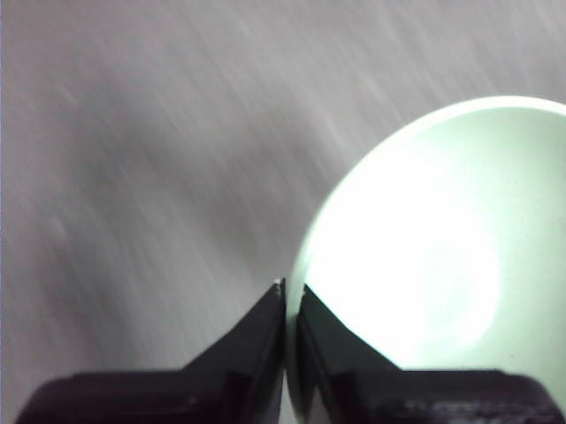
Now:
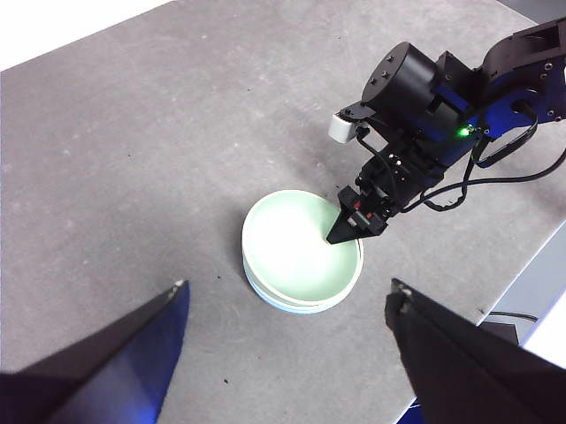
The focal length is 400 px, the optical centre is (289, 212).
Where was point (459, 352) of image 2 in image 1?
on the gripper
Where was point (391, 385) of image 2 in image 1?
out of view
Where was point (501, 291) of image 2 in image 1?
out of view
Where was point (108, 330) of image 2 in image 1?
on the gripper
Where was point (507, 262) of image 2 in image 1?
out of view
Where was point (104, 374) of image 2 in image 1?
on the gripper
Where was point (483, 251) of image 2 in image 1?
out of view
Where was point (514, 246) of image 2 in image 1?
out of view
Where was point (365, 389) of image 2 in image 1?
out of view
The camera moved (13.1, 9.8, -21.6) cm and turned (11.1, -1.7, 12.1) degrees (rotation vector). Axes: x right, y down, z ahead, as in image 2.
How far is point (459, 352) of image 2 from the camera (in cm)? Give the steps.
Same point in image 1: it moves with the camera, so can't triangulate
Depth by eye: about 8.8 cm
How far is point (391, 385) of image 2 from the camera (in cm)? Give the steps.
Same point in image 1: out of view, so can't triangulate
Depth by eye: about 45.5 cm
